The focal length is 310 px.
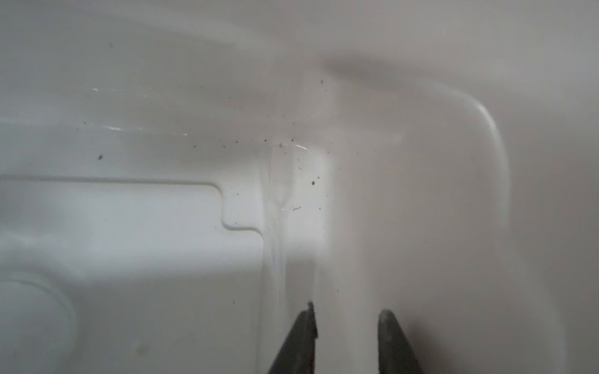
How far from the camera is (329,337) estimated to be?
0.10m

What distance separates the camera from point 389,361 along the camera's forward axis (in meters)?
0.07

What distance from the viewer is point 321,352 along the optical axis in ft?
0.32

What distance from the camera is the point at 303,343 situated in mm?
83
